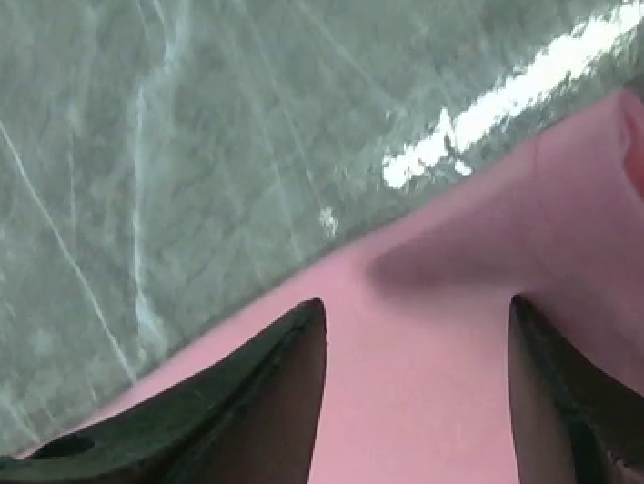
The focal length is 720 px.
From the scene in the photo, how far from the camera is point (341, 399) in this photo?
0.194 meters

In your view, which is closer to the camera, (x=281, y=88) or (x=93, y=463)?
(x=93, y=463)

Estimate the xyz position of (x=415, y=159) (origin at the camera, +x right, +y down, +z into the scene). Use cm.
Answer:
(2.0, -1.7, 14.8)

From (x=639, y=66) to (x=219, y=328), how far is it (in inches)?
5.73

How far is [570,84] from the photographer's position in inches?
4.73

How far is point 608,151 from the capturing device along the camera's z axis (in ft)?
0.381

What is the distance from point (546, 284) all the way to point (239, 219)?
87 mm

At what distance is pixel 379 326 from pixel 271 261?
0.035 meters

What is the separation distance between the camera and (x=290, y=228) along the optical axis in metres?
0.181

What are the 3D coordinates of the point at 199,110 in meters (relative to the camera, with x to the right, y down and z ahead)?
(-0.030, -0.033, 0.185)

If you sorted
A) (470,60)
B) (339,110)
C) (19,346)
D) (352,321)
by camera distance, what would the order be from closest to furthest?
(470,60) < (339,110) < (352,321) < (19,346)

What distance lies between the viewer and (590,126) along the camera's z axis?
118 mm

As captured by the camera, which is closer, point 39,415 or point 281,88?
point 281,88

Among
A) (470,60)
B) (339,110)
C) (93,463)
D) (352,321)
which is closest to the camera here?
(93,463)

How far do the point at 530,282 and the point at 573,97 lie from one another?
0.039 m

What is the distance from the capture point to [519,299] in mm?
138

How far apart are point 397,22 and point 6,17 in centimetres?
13.7

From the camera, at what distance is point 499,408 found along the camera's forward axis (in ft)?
0.534

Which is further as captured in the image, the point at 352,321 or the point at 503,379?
the point at 352,321

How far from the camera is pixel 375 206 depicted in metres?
0.160

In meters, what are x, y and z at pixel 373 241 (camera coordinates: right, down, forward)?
(0.012, 0.000, 0.164)

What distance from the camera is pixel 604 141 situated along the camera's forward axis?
0.116 metres
